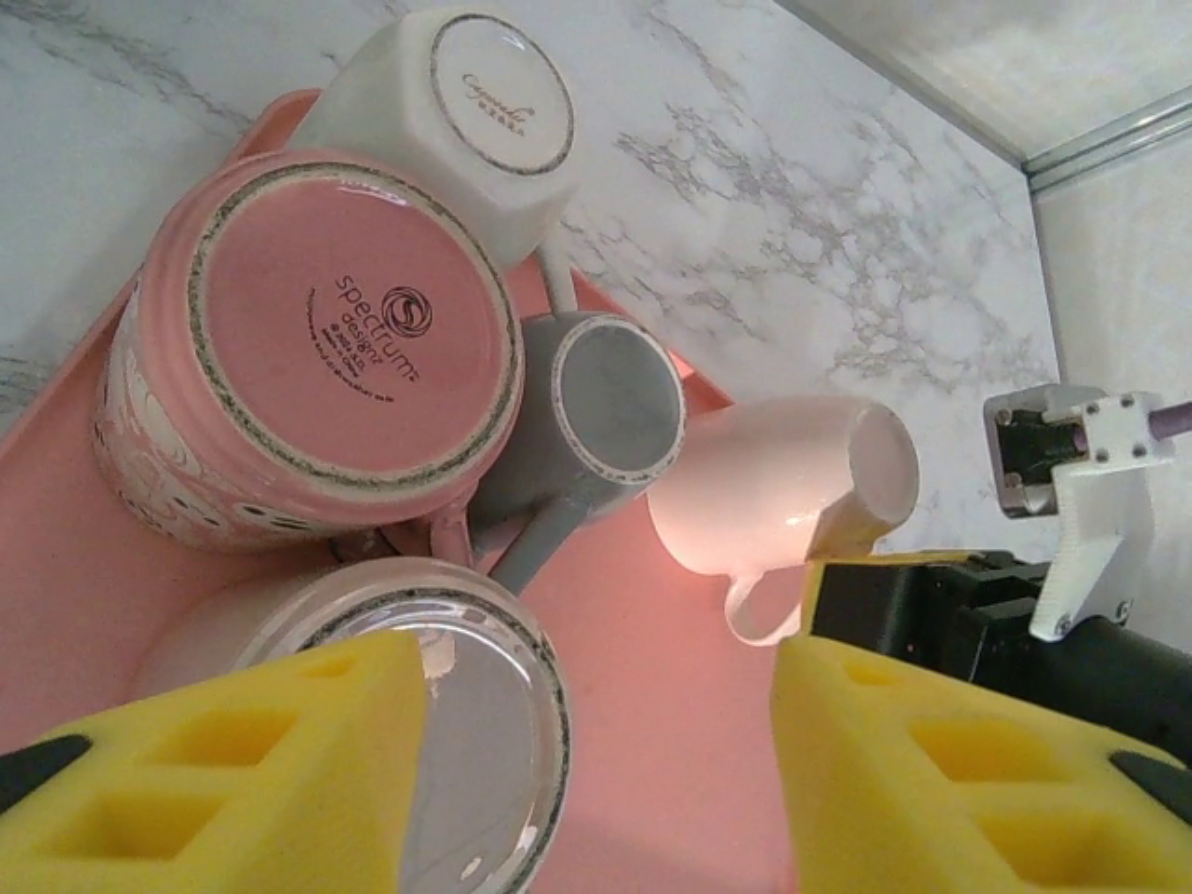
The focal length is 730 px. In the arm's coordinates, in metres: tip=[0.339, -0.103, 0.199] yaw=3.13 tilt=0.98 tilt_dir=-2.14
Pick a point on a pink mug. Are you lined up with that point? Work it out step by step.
Pink mug: pixel (317, 364)
Where the gripper would land if lowered straight down: (252, 647)
Gap right in the image ~ -0.021 m (measured in the arm's xy plane; from this camera angle, the point appears right of the landing spot)
Gap up in the image ~ 0.059 m
Image right, in the arm's axes = (cos(yaw), sin(yaw)) = (cos(3.13), sin(3.13)) = (-1.000, 0.012)
Image up, in the arm's axes = (-sin(yaw), cos(yaw)) = (-0.012, -1.000)
Move = gap right * image right + gap up * image up = -0.021 * (-1.000, 0.012) + 0.059 * (-0.012, -1.000) = (0.020, -0.059) m
Target = tip + move = (0.339, -0.103) + (0.020, -0.059) = (0.359, -0.162) m
Distance to move = sqrt(0.020**2 + (-0.059)**2) = 0.062 m
Lined up (within 0.02 m)? 0.062 >= 0.02, so no
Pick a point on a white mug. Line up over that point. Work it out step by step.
White mug: pixel (785, 483)
Where the gripper would land if lowered straight down: (252, 647)
Gap right in the image ~ 0.177 m
Gap up in the image ~ 0.067 m
Image right, in the arm's axes = (cos(yaw), sin(yaw)) = (cos(3.13), sin(3.13)) = (-1.000, 0.012)
Image up, in the arm's axes = (-sin(yaw), cos(yaw)) = (-0.012, -1.000)
Move = gap right * image right + gap up * image up = 0.177 * (-1.000, 0.012) + 0.067 * (-0.012, -1.000) = (-0.178, -0.065) m
Target = tip + move = (0.339, -0.103) + (-0.178, -0.065) = (0.161, -0.168) m
Distance to move = sqrt((-0.178)**2 + (-0.065)**2) = 0.189 m
Lined up before the move (within 0.02 m)? 0.189 >= 0.02, so no
